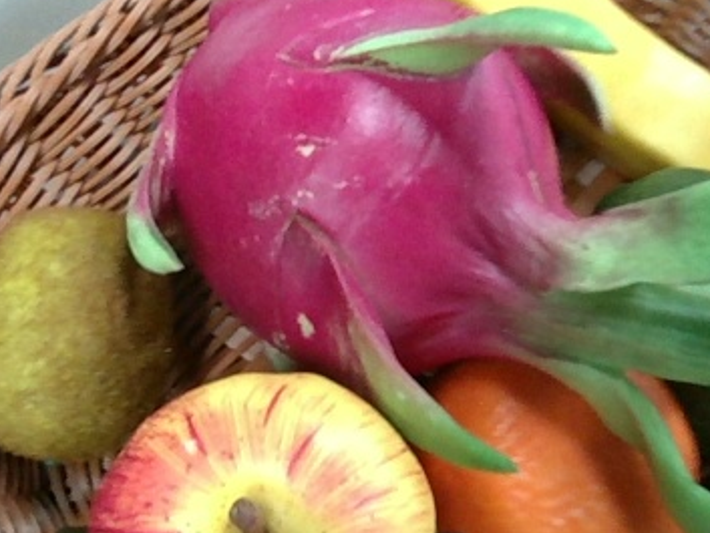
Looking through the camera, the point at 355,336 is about 17.6cm away.
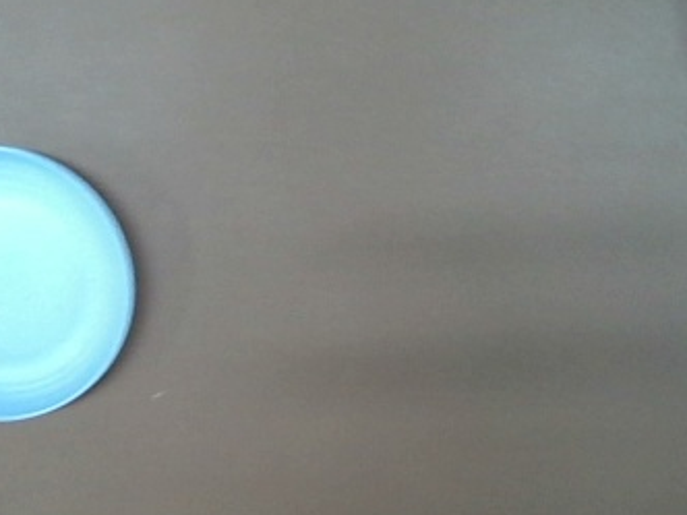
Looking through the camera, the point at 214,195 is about 58.4cm away.
